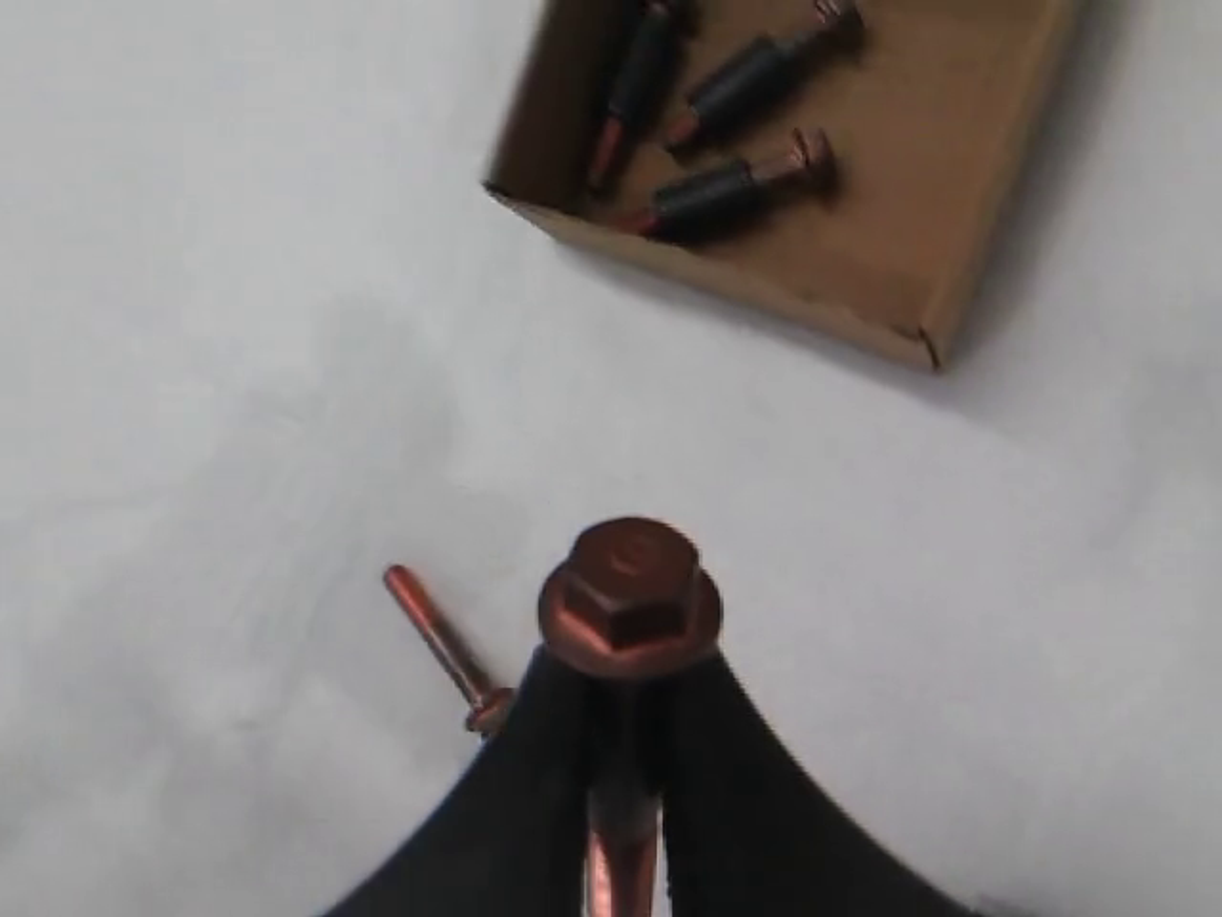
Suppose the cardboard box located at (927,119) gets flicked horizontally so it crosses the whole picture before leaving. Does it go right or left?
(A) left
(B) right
(A) left
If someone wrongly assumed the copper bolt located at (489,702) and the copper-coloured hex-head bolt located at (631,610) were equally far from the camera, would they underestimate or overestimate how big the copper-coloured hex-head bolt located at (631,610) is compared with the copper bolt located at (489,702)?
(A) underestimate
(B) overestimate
(B) overestimate
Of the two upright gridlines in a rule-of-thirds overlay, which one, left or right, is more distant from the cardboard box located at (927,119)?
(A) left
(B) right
(A) left
